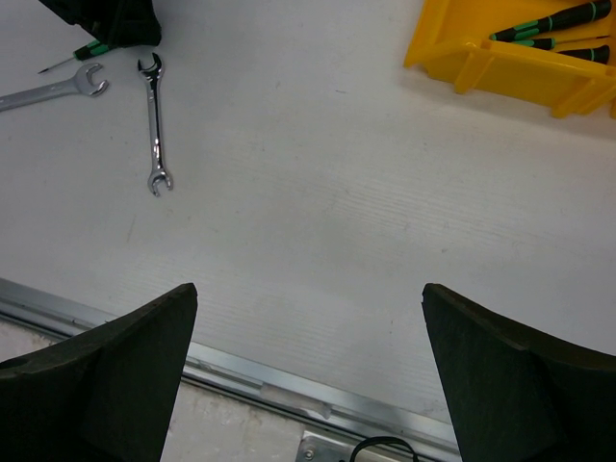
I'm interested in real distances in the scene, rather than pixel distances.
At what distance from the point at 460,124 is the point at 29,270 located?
0.458 m

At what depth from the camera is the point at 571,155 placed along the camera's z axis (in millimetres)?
335

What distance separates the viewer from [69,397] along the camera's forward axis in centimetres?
7.2

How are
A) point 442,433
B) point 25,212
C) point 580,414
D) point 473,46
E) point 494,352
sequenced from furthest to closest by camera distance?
point 25,212
point 442,433
point 473,46
point 494,352
point 580,414

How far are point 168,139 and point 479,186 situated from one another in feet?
1.002

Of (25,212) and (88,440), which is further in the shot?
(25,212)

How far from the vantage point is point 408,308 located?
342 mm

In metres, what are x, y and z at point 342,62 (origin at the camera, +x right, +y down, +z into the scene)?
(0.029, -0.167, 0.367)

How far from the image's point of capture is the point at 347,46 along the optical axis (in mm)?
367

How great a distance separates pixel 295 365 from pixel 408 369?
0.336ft

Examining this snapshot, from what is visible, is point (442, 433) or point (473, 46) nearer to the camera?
point (473, 46)

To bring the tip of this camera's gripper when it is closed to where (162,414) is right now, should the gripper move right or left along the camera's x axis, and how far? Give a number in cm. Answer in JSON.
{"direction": "left", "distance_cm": 4.4}

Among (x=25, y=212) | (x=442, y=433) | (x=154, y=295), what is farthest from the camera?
(x=25, y=212)

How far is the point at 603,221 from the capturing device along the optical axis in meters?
0.327

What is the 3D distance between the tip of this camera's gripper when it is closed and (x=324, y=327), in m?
0.212

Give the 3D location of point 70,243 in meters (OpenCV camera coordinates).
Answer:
(-0.251, 0.010, 0.388)

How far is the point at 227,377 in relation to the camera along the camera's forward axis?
1.179ft

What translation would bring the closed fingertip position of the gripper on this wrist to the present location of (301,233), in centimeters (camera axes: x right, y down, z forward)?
(-0.8, -2.3, 21.1)

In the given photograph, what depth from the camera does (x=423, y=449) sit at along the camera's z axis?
0.332m

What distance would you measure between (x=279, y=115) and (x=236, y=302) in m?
0.186

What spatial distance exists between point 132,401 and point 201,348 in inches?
11.11

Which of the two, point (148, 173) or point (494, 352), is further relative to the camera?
point (148, 173)

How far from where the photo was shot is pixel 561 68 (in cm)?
27.0

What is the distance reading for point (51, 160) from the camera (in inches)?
15.68

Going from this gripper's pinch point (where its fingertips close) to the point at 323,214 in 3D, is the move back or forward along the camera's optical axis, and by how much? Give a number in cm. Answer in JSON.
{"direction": "forward", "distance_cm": 20.9}

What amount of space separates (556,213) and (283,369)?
0.284 meters

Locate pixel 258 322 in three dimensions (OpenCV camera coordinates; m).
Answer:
(-0.051, 0.085, 0.358)
